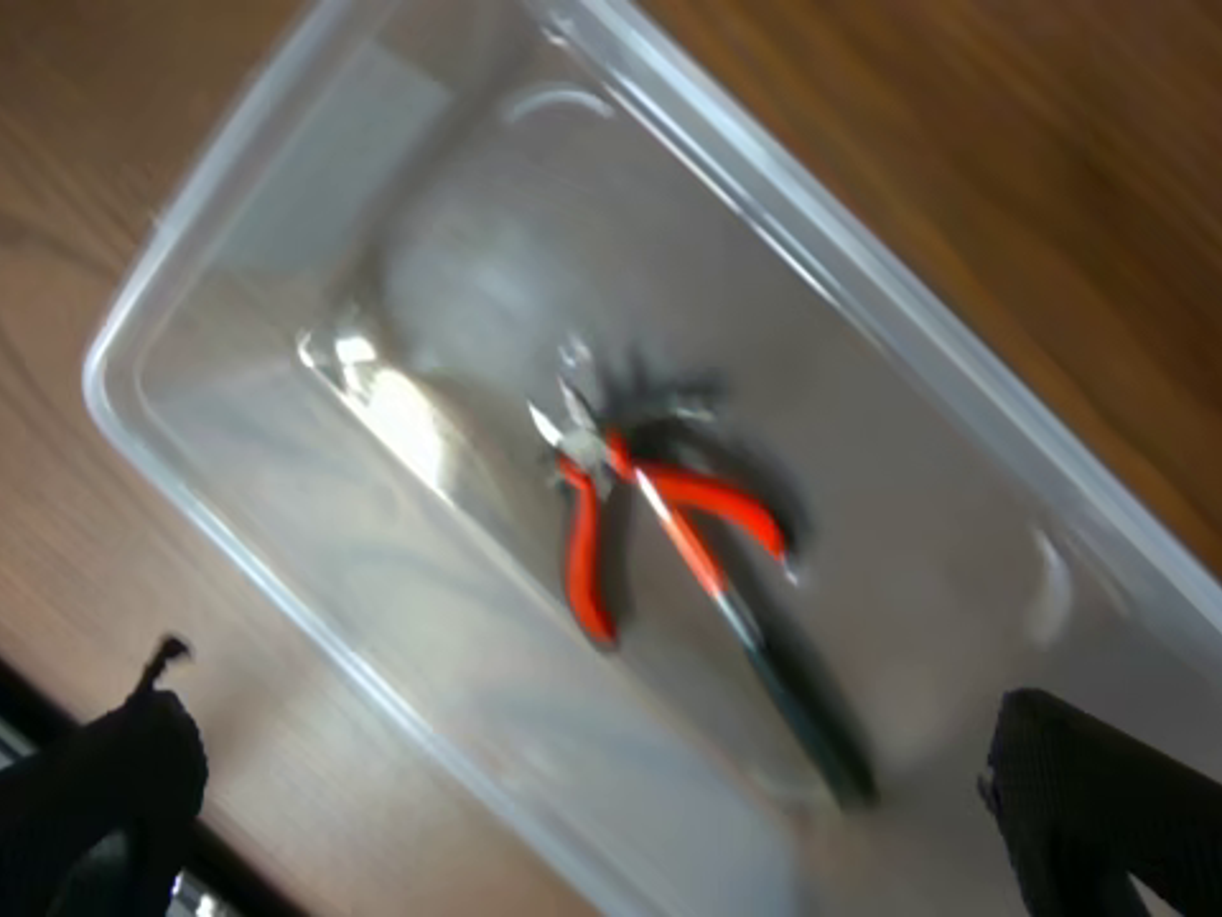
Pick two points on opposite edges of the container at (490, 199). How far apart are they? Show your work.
Physical span ≈ 27.5 cm
Opposite edges: (468, 785), (934, 301)
Apparent span = sqrt((934 - 468)^2 + (785 - 301)^2) = 672 px
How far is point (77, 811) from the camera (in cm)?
7.4
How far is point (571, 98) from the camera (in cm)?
29.0
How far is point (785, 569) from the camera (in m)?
0.32
